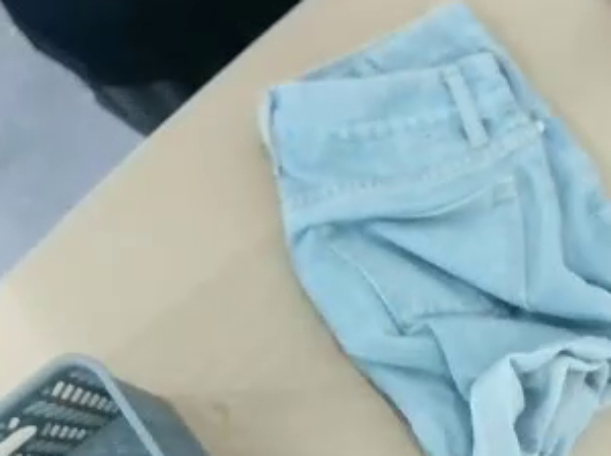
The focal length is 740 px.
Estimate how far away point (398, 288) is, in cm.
44.0
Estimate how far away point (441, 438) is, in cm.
42.3
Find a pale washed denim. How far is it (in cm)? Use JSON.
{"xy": [465, 258], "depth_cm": 43.4}
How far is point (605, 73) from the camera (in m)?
0.486
